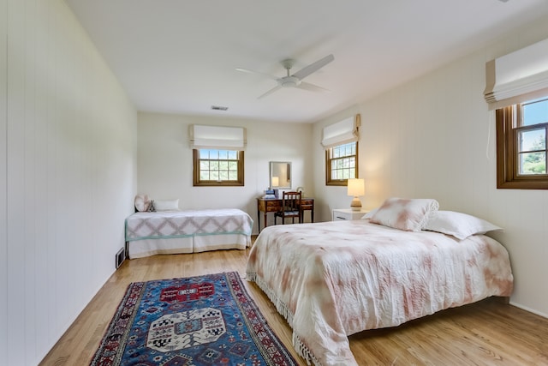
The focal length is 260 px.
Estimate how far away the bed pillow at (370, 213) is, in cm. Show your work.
Endpoints: (365, 219), (377, 207)
Physical size ~ 21.3 cm
Size in the image = sqrt((377 - 365)**2 + (219 - 207)**2) = 17 px
Depth = focal length * physical size / size in the image = 260 * 21.3 / 17 = 325.8 cm
